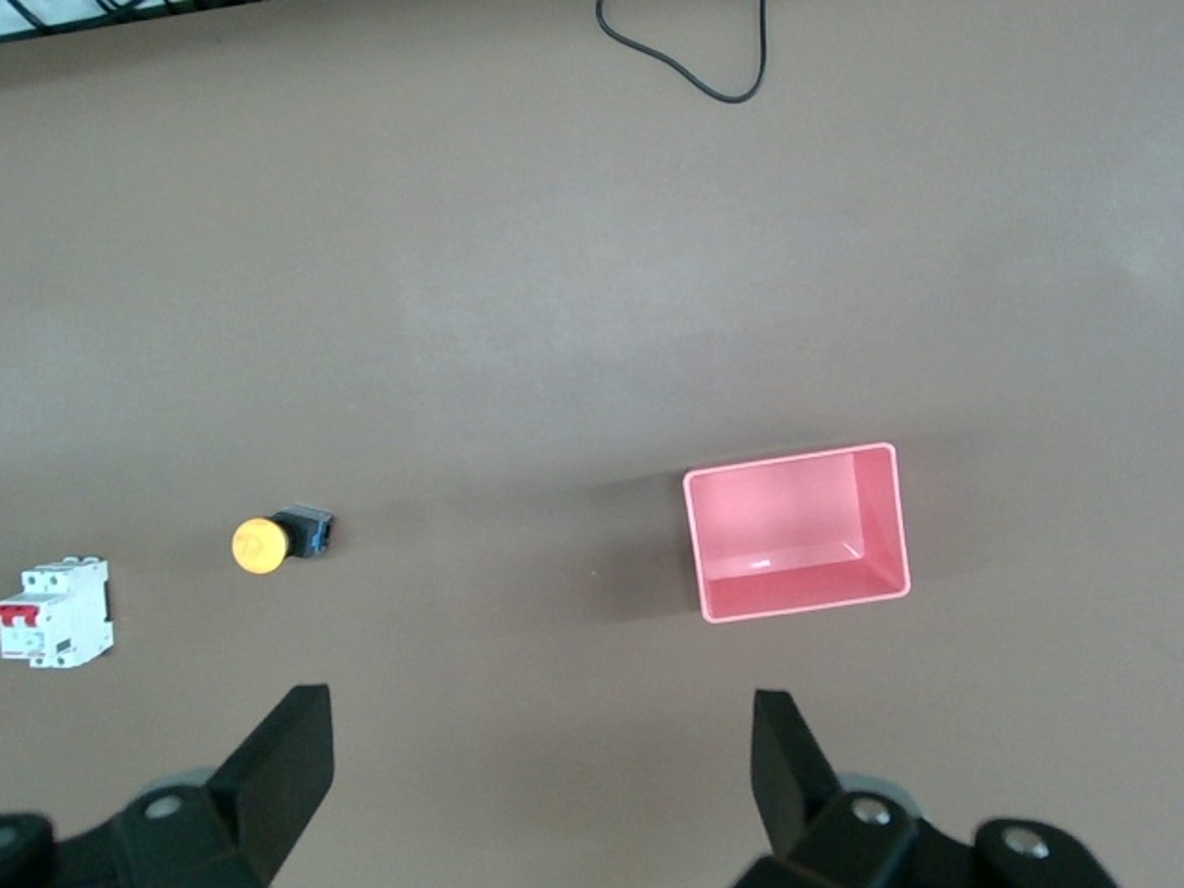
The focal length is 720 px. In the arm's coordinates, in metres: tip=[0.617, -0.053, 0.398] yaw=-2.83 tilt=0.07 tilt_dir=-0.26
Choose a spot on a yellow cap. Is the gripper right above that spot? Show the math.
Yellow cap: at (261, 541)
Where the gripper would land: (608, 483)
Error right in the picture: about -0.241 m
Error up in the picture: about -0.031 m
Picture right, in the arm's axes = (cos(yaw), sin(yaw)) = (cos(-2.83), sin(-2.83)) = (-0.952, -0.307)
Picture up, in the arm's axes = (-sin(yaw), cos(yaw)) = (0.307, -0.952)
Move = error right * picture right + error up * picture up = -0.241 * (-0.952, -0.307) + (-0.031) * (0.307, -0.952) = (0.220, 0.103) m
New position = tip + move = (0.617, -0.053) + (0.220, 0.103) = (0.837, 0.050) m
Distance to move = sqrt(0.220^2 + 0.103^2) = 0.243 m
Lined up (within 0.02 m)? 0.243 >= 0.02, so no
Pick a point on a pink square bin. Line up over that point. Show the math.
Pink square bin: at (796, 535)
Where the gripper would land: (608, 483)
Error right in the picture: about 0.146 m
Error up in the picture: about -0.042 m
Picture right, in the arm's axes = (cos(yaw), sin(yaw)) = (cos(-2.83), sin(-2.83)) = (-0.952, -0.307)
Picture up, in the arm's axes = (-sin(yaw), cos(yaw)) = (0.307, -0.952)
Move = error right * picture right + error up * picture up = 0.146 * (-0.952, -0.307) + (-0.042) * (0.307, -0.952) = (-0.152, -0.005) m
New position = tip + move = (0.617, -0.053) + (-0.152, -0.005) = (0.465, -0.058) m
Distance to move = sqrt((-0.152)^2 + (-0.005)^2) = 0.152 m
Lined up before the move (within 0.02 m)? 0.152 >= 0.02, so no
